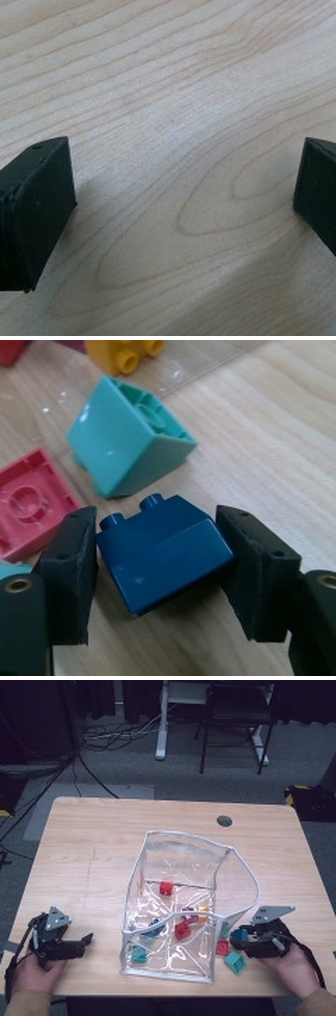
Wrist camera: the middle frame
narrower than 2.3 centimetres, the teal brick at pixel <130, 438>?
No

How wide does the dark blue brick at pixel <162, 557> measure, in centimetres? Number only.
3.0

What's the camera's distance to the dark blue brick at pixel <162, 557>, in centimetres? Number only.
7.7

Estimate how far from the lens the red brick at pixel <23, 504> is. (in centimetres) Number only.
11.3

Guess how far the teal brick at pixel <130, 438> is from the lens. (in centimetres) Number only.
9.9

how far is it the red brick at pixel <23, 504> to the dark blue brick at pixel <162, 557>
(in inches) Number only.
2.4

